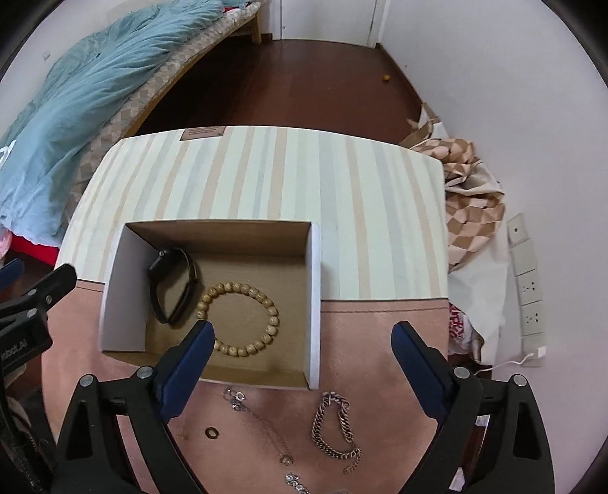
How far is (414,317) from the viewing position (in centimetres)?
22.0

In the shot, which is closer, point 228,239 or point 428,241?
point 228,239

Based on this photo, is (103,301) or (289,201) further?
(289,201)

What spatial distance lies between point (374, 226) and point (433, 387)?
20.9 cm

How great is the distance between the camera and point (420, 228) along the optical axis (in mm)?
257

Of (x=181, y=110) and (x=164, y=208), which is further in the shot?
(x=181, y=110)

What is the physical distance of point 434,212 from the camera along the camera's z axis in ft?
0.875

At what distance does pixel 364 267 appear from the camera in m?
0.237

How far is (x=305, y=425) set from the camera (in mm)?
181

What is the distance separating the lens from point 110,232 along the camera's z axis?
24.0cm

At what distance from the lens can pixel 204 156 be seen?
283 millimetres

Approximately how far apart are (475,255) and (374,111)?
898mm

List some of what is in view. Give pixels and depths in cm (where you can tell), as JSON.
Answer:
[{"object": "wooden bead bracelet", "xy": [262, 300]}, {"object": "black band watch", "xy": [171, 284]}, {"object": "open cardboard box", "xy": [317, 304], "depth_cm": 15.2}, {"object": "thin necklace", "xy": [266, 421]}, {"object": "small ring", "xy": [211, 432]}, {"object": "striped cloth", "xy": [266, 179], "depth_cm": 27.1}]

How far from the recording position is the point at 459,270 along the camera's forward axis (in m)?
0.549

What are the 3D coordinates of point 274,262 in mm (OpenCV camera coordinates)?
(-27, 4, 231)

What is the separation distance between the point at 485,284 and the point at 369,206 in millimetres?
512

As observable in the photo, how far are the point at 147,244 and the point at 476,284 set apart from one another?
0.711 meters

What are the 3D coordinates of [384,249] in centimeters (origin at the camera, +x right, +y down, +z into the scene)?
(9.0, -1.0, 24.5)
